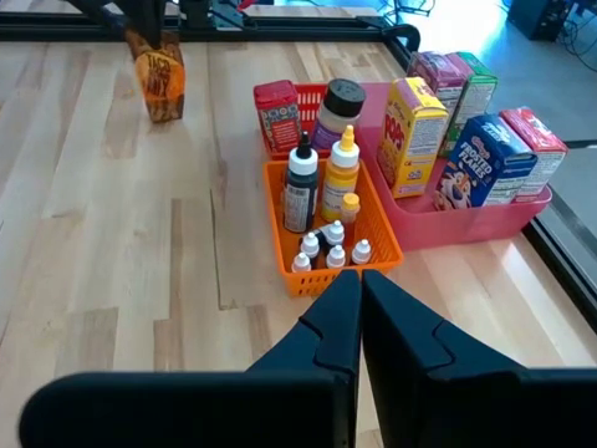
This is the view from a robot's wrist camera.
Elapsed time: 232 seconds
**Question:** how far is the pink tray located at (465, 227) from the surface at (97, 264) in real life
(in millimeters) Answer in JSON.
**Answer:** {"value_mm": 380}

**Question:** The surface at (567, 164) is how far from the camera (millimeters)? Answer in JSON.
**Answer:** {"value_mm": 1998}

**Question:** Could you check if the pink tray located at (465, 227) is closer to the camera than 300 millimetres? Answer in JSON.
**Answer:** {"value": false}

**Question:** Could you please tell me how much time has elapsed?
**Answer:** The elapsed time is 232 seconds.

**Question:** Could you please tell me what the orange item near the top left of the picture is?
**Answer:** It appears to be a crinkled orange and brown packet, held from above by something dark.

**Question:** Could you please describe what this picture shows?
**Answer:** A dark gripper points over a light wooden table that holds bins of small boxes and bottles, with an orange and brown packet held up near the top left.

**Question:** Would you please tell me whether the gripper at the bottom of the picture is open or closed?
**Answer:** The gripper appears to be closed, with its two dark fingers meeting at the tips.

